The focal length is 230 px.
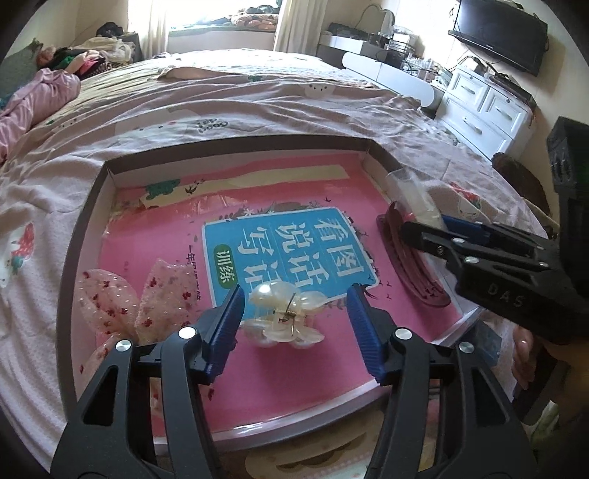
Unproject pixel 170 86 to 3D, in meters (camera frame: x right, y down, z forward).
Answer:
(-0.277, -0.333, 0.373)

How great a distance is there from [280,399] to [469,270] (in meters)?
0.119

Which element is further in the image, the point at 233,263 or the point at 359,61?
the point at 359,61

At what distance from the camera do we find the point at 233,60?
0.736 meters

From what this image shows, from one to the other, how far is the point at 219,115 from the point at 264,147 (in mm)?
155

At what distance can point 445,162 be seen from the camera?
338mm

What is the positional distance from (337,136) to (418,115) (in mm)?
501

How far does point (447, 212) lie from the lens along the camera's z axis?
237 mm

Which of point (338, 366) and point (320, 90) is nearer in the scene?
point (338, 366)

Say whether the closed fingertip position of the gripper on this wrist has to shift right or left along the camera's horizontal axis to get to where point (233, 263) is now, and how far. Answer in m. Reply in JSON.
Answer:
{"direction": "left", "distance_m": 0.042}

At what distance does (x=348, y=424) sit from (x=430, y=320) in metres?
0.109

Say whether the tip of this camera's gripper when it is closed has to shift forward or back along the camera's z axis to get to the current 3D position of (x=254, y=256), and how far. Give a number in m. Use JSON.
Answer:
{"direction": "forward", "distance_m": 0.028}

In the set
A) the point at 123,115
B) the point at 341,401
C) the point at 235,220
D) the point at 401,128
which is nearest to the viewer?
the point at 341,401

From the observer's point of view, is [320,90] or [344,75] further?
[344,75]

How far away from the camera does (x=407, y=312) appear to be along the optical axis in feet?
0.497

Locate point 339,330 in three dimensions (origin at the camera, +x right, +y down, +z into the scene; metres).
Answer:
(0.029, 0.062, 0.136)

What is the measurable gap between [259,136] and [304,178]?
6.3 centimetres

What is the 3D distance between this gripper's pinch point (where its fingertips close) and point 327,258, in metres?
0.050

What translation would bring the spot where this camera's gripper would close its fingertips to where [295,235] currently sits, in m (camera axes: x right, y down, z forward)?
(0.001, -0.034, 0.047)

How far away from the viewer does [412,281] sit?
16.0cm

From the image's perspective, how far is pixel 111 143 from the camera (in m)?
0.235

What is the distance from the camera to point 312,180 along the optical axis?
23.2 cm

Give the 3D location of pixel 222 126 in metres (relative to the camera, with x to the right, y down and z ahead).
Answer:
(-0.102, -0.154, 0.285)

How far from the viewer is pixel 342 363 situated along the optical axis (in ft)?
0.403

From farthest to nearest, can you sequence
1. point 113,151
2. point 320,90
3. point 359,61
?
point 359,61
point 320,90
point 113,151

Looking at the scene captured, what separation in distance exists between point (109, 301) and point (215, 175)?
0.153m

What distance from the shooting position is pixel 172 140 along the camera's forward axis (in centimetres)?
25.3
